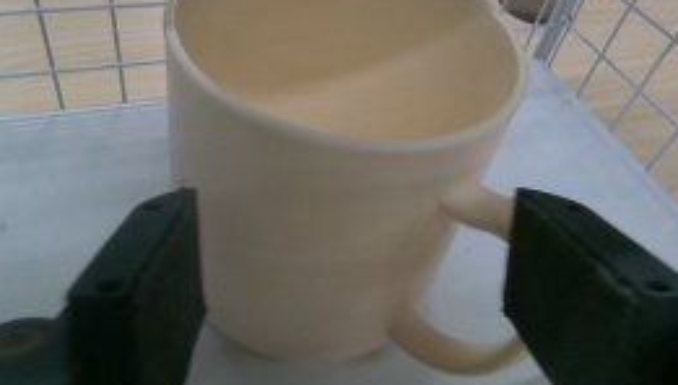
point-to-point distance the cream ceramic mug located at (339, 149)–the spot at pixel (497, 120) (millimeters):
28
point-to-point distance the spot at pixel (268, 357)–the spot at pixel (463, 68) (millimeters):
98
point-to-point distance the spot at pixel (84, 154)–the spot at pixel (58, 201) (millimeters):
24
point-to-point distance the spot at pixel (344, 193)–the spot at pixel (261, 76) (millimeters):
86
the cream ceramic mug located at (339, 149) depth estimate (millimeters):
84
